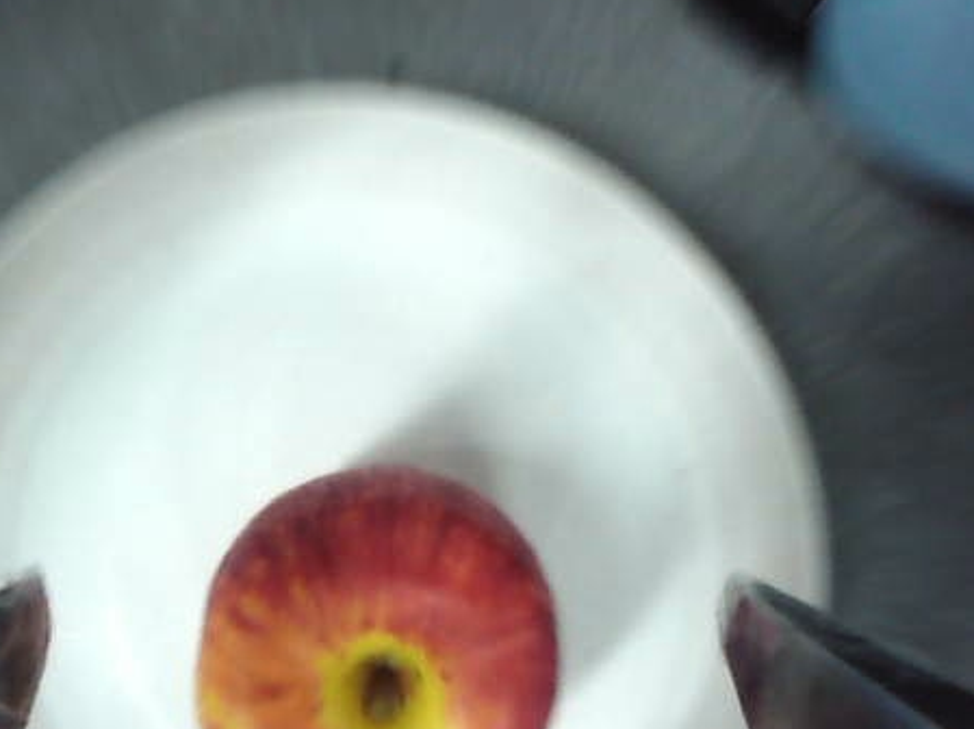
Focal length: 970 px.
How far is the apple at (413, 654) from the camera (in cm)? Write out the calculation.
Actual size: about 6.0 cm
Opposite edges: (200, 654), (556, 654)
Size in pixels = 556 - 200 = 356 px
Distance = focal length * actual size / size in pixels = 970 * 6.0 / 356 = 16.3 cm
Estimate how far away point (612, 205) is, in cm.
20.4
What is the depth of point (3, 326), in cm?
21.1
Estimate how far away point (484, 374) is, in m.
0.222
